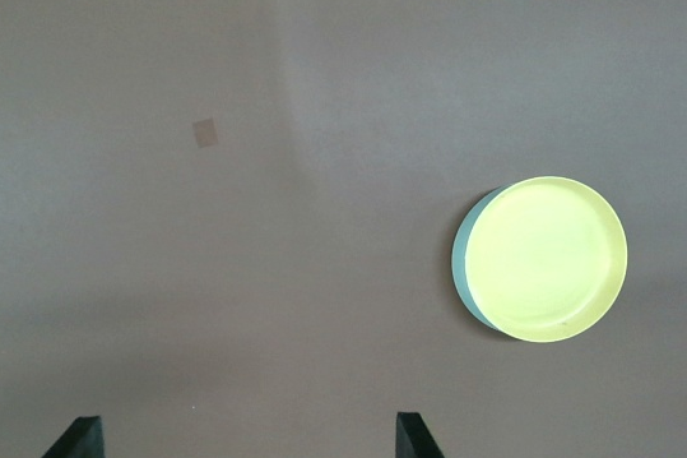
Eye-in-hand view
If I'm looking through this camera, how far away is the yellow plate?
around 568 millimetres

Quick check: width of the yellow plate?
around 198 millimetres

